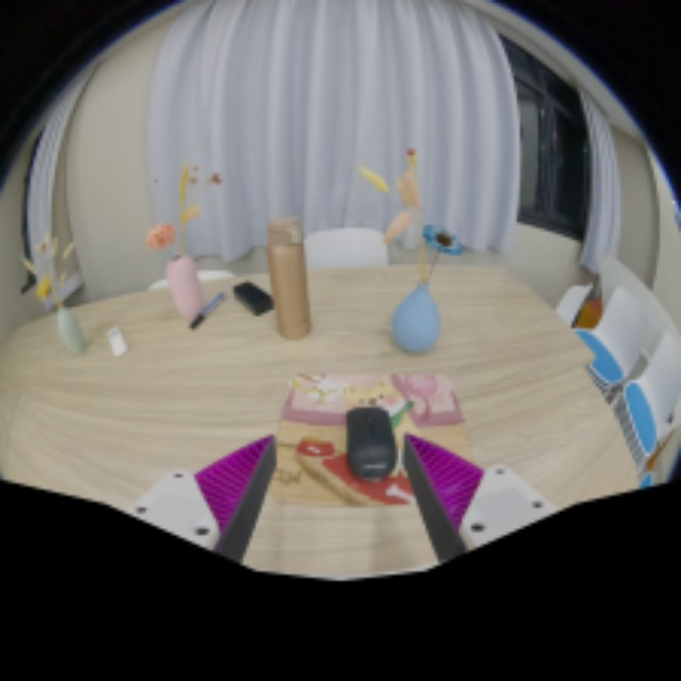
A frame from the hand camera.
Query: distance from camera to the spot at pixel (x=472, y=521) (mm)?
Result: 65 millimeters.
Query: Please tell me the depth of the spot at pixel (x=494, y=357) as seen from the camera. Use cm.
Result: 45.8 centimeters.
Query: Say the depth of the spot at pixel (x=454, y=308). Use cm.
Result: 59.0 centimeters.
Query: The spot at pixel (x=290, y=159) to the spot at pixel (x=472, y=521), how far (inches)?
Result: 42.3 inches.
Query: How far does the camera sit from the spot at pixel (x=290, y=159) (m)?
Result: 0.816 meters.
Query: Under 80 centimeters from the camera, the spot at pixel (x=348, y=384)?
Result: Yep.
